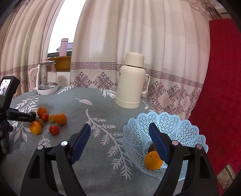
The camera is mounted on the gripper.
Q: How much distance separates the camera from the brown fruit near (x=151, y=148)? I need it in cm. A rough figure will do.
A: Maybe 17 cm.
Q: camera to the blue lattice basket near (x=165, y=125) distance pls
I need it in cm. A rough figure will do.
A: Approximately 26 cm.
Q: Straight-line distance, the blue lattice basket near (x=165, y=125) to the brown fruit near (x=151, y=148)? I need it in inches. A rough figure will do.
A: Around 5 in, point to point.
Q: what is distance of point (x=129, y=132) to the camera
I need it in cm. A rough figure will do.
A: Close to 21 cm.
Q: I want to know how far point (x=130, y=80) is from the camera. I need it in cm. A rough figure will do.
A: Roughly 38 cm from the viewpoint.
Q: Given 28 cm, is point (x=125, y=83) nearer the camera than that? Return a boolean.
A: False
